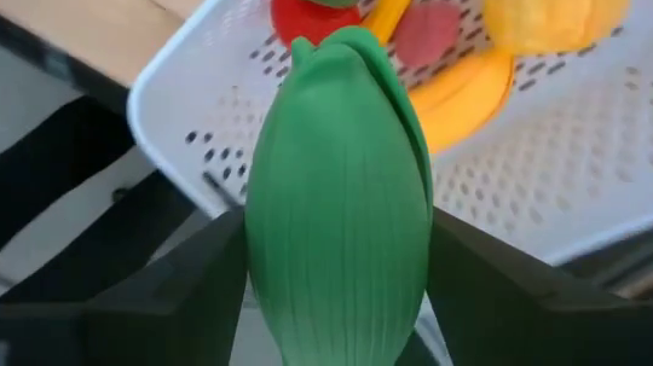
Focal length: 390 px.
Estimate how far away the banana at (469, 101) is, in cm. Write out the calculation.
Physical size ≈ 3.3 cm
Edge pixels: (448, 68), (484, 124)
Apparent size = √((484 − 448)² + (124 − 68)²) = 67 px
Depth = focal length × physical size ÷ apparent size = 390 × 3.3 ÷ 67 = 19.2 cm
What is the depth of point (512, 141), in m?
0.20
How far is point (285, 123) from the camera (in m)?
0.08
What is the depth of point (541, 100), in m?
0.20
